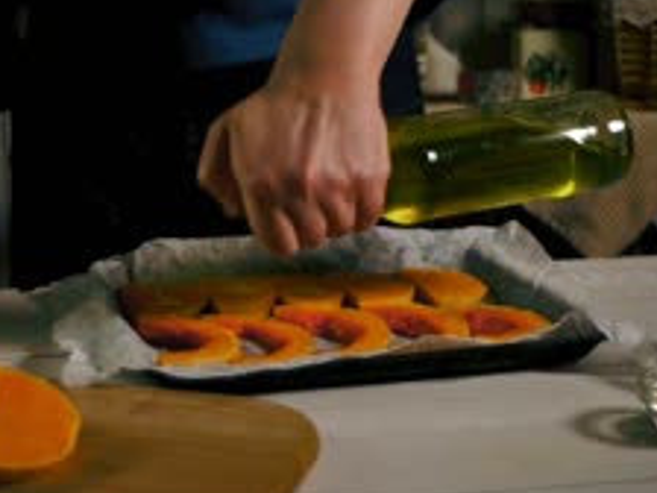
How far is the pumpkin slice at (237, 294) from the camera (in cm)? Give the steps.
Edge pixels: (207, 296), (275, 296)
Real size ~ 5.3 cm
Size in pixels = 275 - 207 = 68 px
Focal length ~ 1340 px
Distance from the camera = focal length * real size / size in pixels = 1340 * 5.3 / 68 = 104.4 cm
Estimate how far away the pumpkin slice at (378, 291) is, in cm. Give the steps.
Edge pixels: (344, 291), (415, 289)
Real size ~ 5.6 cm
Size in pixels = sqrt((415 - 344)**2 + (291 - 289)**2) = 71 px
Distance from the camera = focal length * real size / size in pixels = 1340 * 5.6 / 71 = 105.7 cm
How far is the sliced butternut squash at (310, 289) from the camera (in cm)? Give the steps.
Edge pixels: (276, 288), (343, 292)
Real size ~ 5.3 cm
Size in pixels = sqrt((343 - 276)**2 + (292 - 288)**2) = 67 px
Distance from the camera = focal length * real size / size in pixels = 1340 * 5.3 / 67 = 106.0 cm
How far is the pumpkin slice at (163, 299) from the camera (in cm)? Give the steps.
Edge pixels: (118, 302), (208, 299)
Real size ~ 7.0 cm
Size in pixels = sqrt((208 - 118)**2 + (302 - 299)**2) = 90 px
Distance from the camera = focal length * real size / size in pixels = 1340 * 7.0 / 90 = 104.2 cm
